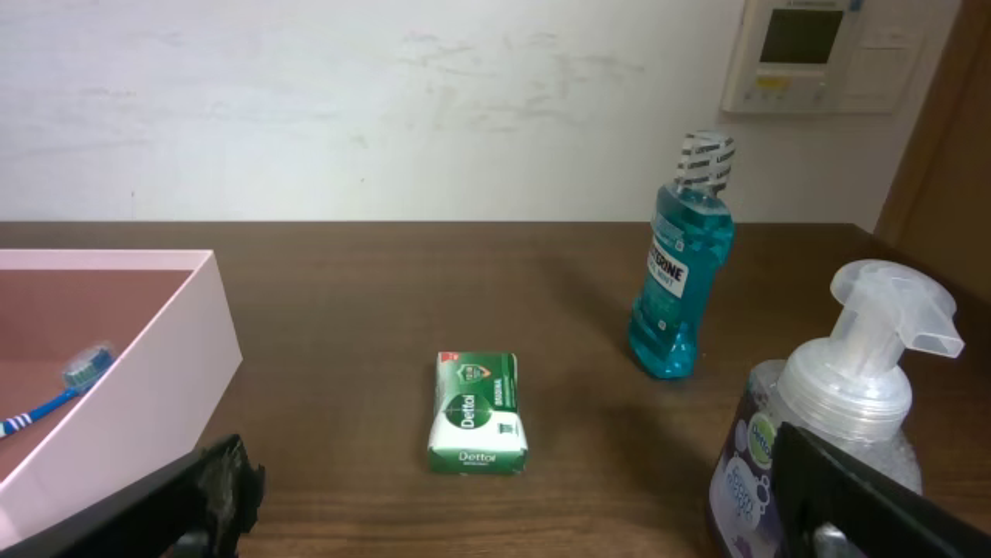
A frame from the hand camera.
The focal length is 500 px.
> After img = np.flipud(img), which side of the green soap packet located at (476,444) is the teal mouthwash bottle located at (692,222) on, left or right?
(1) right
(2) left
(1) right
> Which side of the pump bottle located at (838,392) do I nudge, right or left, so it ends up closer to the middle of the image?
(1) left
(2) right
(2) right
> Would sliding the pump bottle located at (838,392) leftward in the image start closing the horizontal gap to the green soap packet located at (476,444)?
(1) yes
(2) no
(1) yes
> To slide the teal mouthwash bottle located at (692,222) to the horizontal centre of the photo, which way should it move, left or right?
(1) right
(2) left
(2) left
